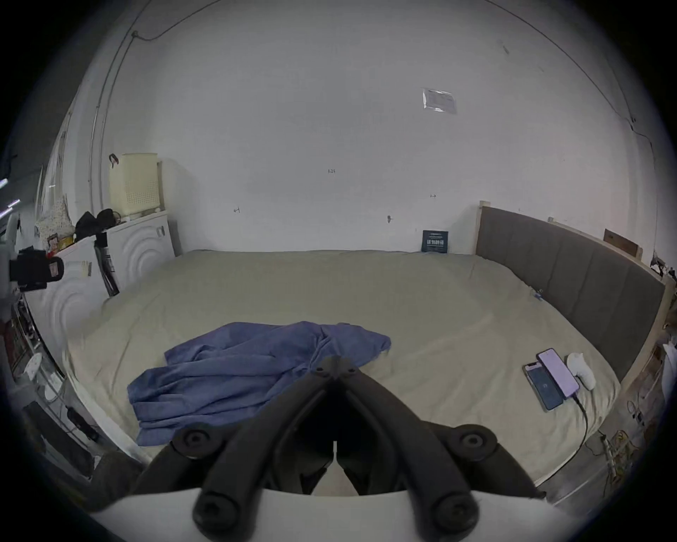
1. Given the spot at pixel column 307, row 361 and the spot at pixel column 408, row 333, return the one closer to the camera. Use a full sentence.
In the depth comparison of the spot at pixel column 307, row 361 and the spot at pixel column 408, row 333, the closer one is the spot at pixel column 307, row 361.
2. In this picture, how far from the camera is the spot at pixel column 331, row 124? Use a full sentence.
In camera coordinates, the spot at pixel column 331, row 124 has a depth of 95.6 centimeters.
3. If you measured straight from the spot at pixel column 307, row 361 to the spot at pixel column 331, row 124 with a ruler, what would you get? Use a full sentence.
The Euclidean distance from the spot at pixel column 307, row 361 to the spot at pixel column 331, row 124 measures 118.3 centimeters.
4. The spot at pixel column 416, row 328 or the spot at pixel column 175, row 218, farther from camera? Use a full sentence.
Given the spot at pixel column 416, row 328 and the spot at pixel column 175, row 218, the farther one from the lens is the spot at pixel column 175, row 218.
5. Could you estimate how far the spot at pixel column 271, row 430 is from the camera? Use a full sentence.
Relative to the camera, the spot at pixel column 271, row 430 sits at a depth of 4.8 centimeters.
